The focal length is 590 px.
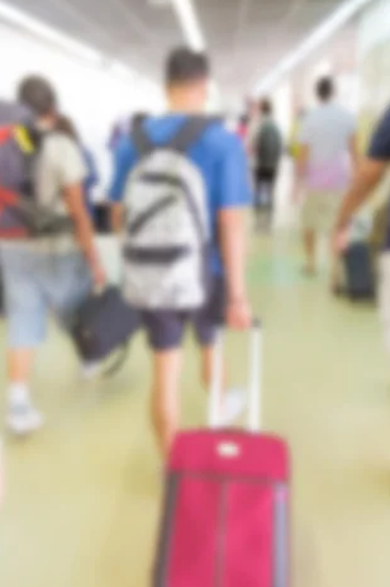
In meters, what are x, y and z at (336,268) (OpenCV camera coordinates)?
(1.03, -0.18, 4.33)

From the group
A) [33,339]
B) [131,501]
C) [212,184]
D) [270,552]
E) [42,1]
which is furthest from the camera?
[42,1]

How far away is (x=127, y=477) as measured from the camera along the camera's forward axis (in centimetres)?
210

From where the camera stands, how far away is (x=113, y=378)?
300cm

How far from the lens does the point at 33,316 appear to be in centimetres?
233

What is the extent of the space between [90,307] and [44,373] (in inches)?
33.0

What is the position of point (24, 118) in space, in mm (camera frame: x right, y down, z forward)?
(-621, -637, 2166)

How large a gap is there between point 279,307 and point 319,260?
1.56 metres

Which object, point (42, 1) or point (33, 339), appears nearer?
point (33, 339)

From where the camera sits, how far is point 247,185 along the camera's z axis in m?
1.69

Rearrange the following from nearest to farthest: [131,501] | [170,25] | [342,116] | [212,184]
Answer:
[212,184] < [131,501] < [342,116] < [170,25]

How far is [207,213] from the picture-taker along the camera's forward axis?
165cm

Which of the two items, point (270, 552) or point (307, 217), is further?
point (307, 217)

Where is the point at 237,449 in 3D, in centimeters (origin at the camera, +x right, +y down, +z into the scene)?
(10, 36, 137)

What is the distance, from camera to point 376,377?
2.96m

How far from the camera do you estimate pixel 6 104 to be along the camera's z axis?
2.14m

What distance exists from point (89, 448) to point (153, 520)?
1.77ft

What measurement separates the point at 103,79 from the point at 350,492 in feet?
39.4

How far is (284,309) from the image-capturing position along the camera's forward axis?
4035 mm

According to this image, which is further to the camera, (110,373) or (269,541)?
(110,373)

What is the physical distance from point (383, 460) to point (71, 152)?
1623 millimetres

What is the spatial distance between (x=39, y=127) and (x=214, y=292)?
3.13 ft

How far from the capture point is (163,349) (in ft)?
5.94
